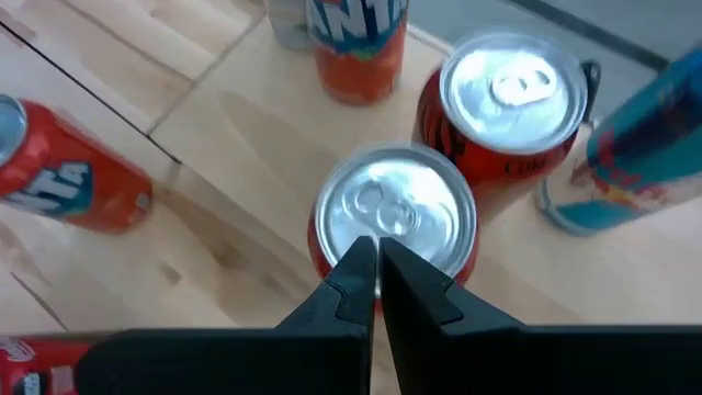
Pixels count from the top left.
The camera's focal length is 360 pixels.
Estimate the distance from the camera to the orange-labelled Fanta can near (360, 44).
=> 21.0 cm
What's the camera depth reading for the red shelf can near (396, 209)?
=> 11.8 cm
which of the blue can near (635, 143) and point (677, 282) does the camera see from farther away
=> point (677, 282)
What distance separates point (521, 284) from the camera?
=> 22.9 cm
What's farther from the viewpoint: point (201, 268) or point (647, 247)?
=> point (201, 268)
